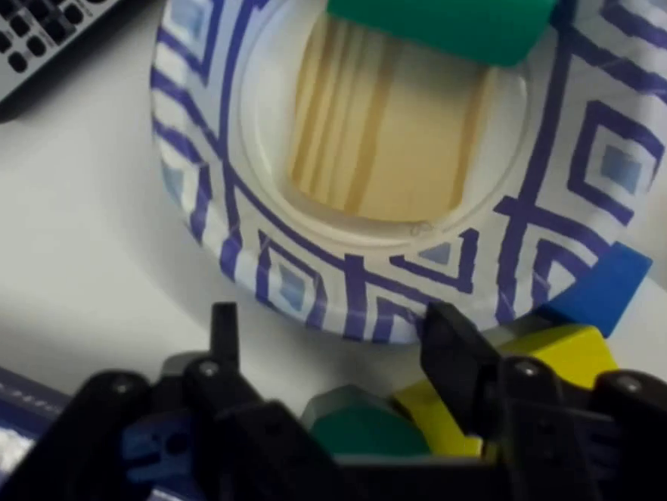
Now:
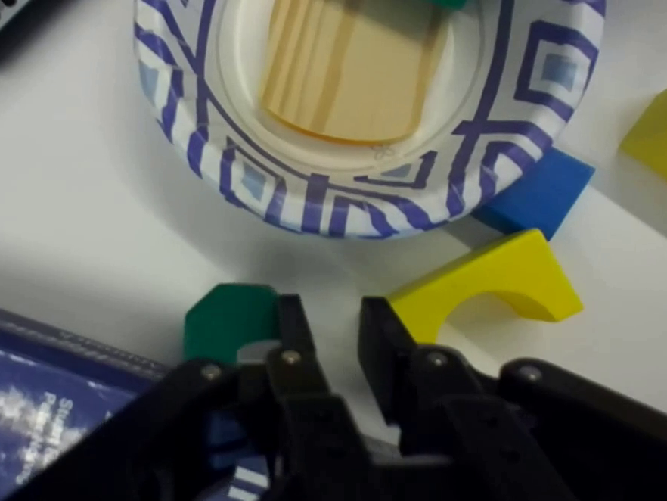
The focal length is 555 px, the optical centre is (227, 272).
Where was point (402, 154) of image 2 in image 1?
[440, 230]
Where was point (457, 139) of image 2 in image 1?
[501, 220]
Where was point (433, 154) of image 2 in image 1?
[475, 235]
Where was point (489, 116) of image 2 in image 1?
[537, 201]
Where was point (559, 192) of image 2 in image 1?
[615, 286]
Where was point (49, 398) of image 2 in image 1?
hidden
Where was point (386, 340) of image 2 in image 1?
on the gripper
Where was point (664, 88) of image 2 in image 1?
out of view
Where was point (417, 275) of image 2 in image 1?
hidden
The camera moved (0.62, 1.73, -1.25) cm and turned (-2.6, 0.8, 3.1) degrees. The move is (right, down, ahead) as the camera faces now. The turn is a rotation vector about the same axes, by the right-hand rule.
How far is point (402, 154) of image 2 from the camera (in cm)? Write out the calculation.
Same point in image 1: (440, 230)
Lens distortion: small
Without the rotation = (440, 230) rotated by (2.6, -0.8, -3.1) degrees = (429, 194)
Disparity in y = 194 - 154 = 40 px
Pixels from centre = 194 - 272 = -78 px
Depth = (focal length · move down - pixels from centre · move ahead) / disparity = (555 · 1.73 - (-78) · (-1.25)) / 40 = (960.15 - 97.5) / 40 = 862.65 / 40 = 21.6 cm
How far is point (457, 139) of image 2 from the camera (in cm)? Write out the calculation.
Same point in image 1: (501, 220)
Lens distortion: small
Without the rotation = (501, 220) rotated by (2.6, -0.8, -3.1) degrees = (489, 180)
Disparity in y = 180 - 139 = 41 px
Pixels from centre = 180 - 272 = -92 px
Depth = (focal length · move down - pixels from centre · move ahead) / disparity = (555 · 1.73 - (-92) · (-1.25)) / 41 = (960.15 - 115) / 41 = 845.15 / 41 = 20.6 cm
